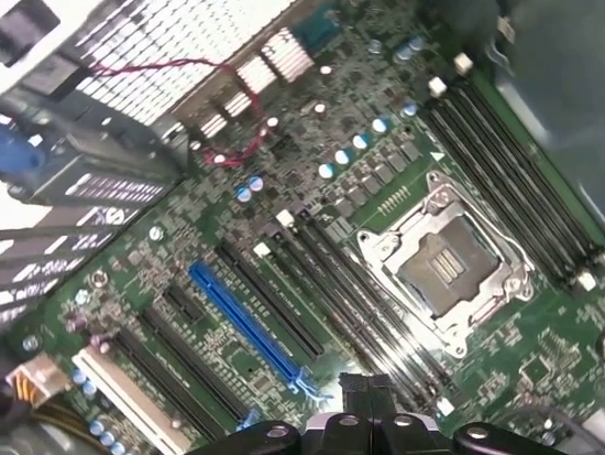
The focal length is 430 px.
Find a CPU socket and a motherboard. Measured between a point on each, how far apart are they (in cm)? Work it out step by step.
CPU socket: at (447, 263), depth ≈ 26.6 cm
Motherboard: at (398, 236), depth ≈ 26.1 cm
Gap in the image plane ≈ 3.5 cm
Depth gap = 26.6 − 26.1 = 0.5 cm
Straight-line distance = √(gap in the image plane² + depth gap²) = √(3.5² + 0.5²) = 3.5 cm
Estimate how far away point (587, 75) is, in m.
0.194
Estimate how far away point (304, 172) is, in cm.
25.8
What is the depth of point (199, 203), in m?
0.256
